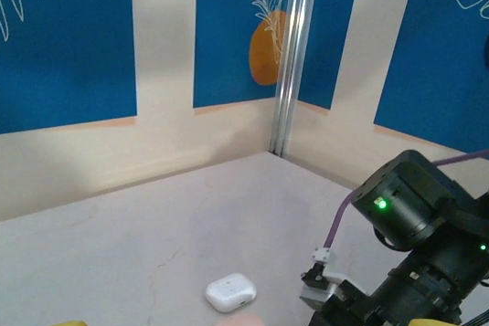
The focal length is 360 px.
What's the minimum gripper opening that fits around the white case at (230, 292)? 4.1 centimetres
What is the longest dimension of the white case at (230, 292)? 5.9 centimetres
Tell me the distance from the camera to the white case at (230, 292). 42.6 centimetres
